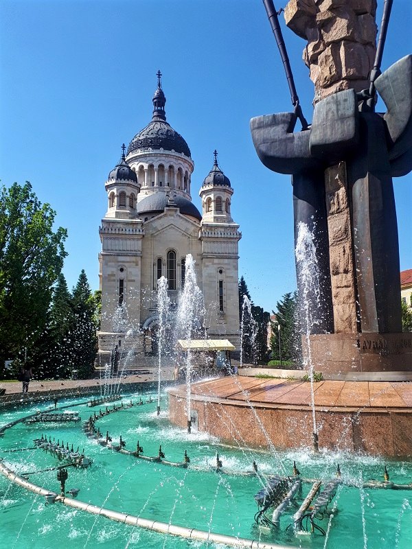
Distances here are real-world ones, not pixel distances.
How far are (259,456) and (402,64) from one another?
754cm

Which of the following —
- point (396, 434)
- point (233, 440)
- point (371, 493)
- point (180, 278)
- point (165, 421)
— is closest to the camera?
point (371, 493)

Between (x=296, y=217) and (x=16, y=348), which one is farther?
(x=16, y=348)

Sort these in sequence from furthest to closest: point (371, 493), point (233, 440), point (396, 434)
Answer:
1. point (233, 440)
2. point (396, 434)
3. point (371, 493)

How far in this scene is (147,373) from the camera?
89.4ft

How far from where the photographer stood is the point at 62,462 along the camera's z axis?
22.6 feet

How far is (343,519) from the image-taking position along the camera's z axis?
172 inches

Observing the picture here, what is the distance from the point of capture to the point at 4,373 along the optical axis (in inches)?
998

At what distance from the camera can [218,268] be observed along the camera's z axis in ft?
134

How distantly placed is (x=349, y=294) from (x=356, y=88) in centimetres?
446

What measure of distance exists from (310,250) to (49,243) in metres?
15.1

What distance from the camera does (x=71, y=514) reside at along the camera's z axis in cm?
464

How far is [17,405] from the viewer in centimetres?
1387

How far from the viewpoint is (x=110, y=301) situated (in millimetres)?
37969

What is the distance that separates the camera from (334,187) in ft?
31.1

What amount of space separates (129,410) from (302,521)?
909cm

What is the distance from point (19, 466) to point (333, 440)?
4683mm

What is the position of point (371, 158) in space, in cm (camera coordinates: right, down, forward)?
(331, -232, 883)

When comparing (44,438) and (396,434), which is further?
(44,438)

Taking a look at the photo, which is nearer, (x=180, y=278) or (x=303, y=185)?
(x=303, y=185)

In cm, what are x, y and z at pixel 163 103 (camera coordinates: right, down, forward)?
(-568, -2268, 5853)

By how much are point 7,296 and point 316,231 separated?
46.9ft

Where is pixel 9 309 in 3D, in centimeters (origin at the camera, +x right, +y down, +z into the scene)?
(-843, 149, 1902)
